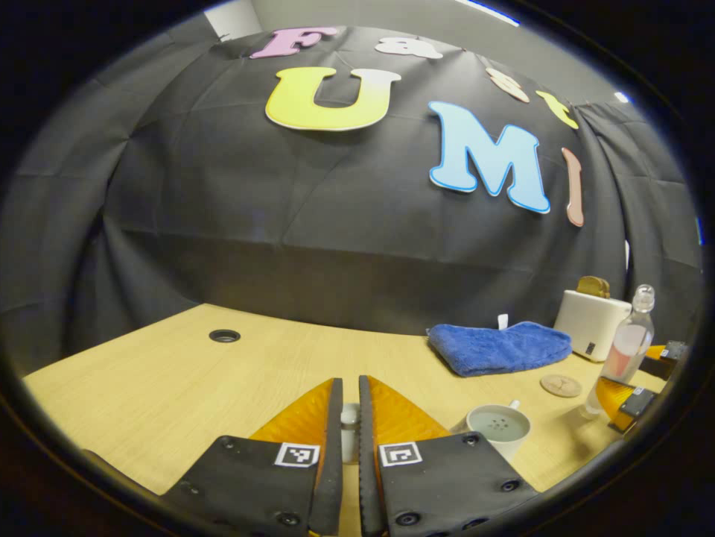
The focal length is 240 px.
### Which is nearer to us in this shot, the folded blue towel at pixel (500, 347) or the wooden table at pixel (170, 388)?
The wooden table

### What depth does the camera see the spot at (525, 335) at?
0.458 m

### Camera distance of the spot at (279, 401)?
0.211 m

### What depth would a depth sensor at the camera report for the spot at (170, 270)?
0.465 m

